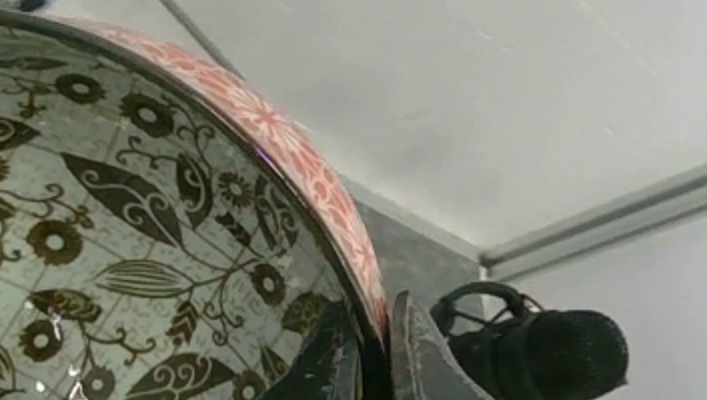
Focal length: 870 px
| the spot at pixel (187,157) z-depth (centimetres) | 17.0 |
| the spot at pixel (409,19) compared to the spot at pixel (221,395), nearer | spot at pixel (221,395) |
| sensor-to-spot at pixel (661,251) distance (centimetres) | 70.7 |
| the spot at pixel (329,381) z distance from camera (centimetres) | 10.3 |
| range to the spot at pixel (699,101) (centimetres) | 61.5 |
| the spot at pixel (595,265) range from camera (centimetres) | 74.7 |
